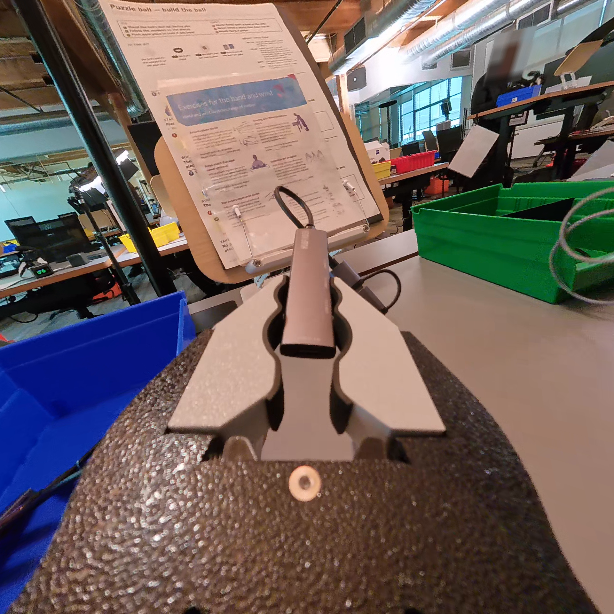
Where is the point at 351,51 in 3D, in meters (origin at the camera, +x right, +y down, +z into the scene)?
(0.785, -4.472, 4.500)

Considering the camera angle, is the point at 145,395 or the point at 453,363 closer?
the point at 145,395

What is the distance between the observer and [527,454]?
0.180 meters

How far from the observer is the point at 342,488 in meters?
0.049

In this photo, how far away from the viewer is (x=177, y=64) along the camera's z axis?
0.387 metres

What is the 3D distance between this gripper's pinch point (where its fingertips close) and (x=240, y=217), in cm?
25.9

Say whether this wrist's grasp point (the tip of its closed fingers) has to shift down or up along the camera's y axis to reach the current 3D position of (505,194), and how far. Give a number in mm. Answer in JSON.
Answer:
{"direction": "up", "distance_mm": 216}

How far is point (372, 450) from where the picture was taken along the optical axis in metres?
0.059

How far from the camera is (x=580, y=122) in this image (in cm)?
320.8

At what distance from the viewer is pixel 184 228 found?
0.359 metres

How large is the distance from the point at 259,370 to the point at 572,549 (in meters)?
0.198

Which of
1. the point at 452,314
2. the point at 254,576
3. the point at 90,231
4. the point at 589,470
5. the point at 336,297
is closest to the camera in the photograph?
the point at 254,576

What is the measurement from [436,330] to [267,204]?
0.977 feet

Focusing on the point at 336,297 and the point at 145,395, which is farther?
the point at 336,297

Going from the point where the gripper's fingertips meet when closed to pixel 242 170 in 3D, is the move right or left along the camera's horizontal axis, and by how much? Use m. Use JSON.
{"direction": "left", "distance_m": 0.098}

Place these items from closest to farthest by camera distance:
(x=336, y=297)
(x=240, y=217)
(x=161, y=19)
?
(x=336, y=297) < (x=240, y=217) < (x=161, y=19)

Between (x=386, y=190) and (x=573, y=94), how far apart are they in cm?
210.2

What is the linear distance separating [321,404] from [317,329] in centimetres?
17.6

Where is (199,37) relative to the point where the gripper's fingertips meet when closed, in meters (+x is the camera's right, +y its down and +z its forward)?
(-0.170, -0.413, 0.256)

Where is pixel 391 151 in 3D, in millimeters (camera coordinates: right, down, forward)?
(1454, -2684, 4444)

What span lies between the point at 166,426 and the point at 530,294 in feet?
1.413

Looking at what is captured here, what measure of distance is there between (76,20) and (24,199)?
3.635 m

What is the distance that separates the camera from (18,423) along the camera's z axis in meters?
0.273

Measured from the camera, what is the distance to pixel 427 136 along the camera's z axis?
16.214 feet

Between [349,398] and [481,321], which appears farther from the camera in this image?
[481,321]

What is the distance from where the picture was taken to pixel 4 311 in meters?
1.303

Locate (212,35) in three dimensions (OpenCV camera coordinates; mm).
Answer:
(-153, -438, 416)
